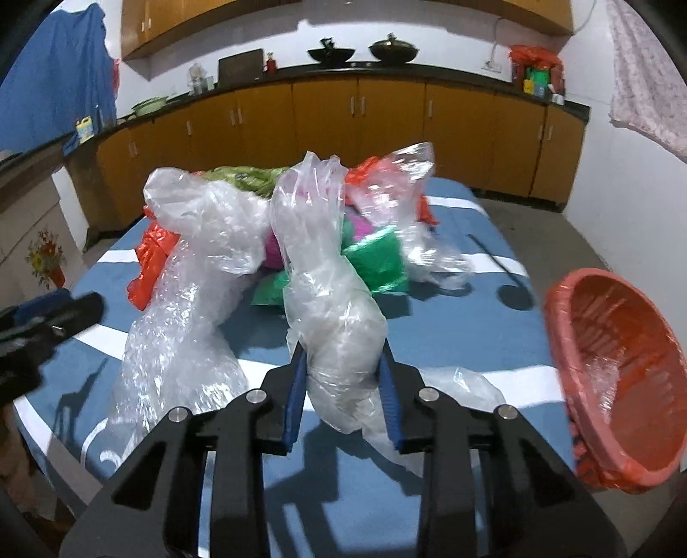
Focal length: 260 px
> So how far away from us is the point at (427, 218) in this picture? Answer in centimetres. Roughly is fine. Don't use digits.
Twenty-five centimetres.
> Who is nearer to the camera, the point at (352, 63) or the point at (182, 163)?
The point at (352, 63).
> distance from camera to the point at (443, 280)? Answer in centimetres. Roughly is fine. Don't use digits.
Twenty centimetres.
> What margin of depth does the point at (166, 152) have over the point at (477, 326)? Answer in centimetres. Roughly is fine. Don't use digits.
One hundred thirty-one centimetres.
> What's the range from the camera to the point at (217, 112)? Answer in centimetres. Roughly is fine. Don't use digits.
One hundred thirty-one centimetres.
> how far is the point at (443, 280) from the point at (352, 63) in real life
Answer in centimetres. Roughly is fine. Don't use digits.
One hundred sixty-nine centimetres.
